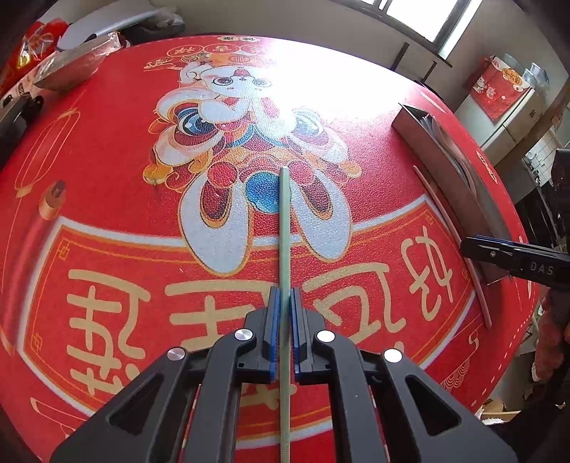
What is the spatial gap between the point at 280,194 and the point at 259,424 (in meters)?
0.158

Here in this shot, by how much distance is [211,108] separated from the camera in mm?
196

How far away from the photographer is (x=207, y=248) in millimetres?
134

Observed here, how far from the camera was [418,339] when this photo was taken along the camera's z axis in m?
0.138

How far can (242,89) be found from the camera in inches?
8.85

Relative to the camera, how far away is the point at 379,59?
1001 millimetres

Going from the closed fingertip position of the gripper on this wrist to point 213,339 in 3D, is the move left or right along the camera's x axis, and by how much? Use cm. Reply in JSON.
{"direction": "left", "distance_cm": 4.0}

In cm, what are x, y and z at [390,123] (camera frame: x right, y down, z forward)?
(16.4, -17.4, 27.5)

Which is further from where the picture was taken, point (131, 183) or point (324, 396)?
point (131, 183)

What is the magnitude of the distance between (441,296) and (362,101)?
299 millimetres

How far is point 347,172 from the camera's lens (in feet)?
0.637

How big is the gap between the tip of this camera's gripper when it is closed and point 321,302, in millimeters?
27

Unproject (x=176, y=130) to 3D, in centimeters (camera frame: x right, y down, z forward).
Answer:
(-10.1, -10.1, 17.2)

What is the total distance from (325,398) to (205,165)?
0.189 meters

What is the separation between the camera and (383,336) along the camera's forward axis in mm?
134

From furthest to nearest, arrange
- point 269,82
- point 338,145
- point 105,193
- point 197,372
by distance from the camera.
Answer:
1. point 269,82
2. point 338,145
3. point 105,193
4. point 197,372

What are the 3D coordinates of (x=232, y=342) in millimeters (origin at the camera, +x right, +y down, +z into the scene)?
(-19, 40, 75)

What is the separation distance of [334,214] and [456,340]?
0.571 ft

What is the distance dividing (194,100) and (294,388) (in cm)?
28.1

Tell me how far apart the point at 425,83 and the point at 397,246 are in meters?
1.877

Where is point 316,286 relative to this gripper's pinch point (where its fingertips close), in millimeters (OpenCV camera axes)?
(22, -2, 9)

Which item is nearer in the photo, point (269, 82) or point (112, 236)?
point (112, 236)

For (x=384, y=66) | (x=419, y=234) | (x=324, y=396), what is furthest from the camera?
(x=384, y=66)

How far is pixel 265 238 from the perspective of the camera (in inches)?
5.75

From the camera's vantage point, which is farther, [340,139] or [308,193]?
[340,139]

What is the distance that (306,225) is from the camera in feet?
0.518

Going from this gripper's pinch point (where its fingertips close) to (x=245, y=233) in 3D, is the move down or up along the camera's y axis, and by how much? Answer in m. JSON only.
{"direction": "up", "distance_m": 0.037}
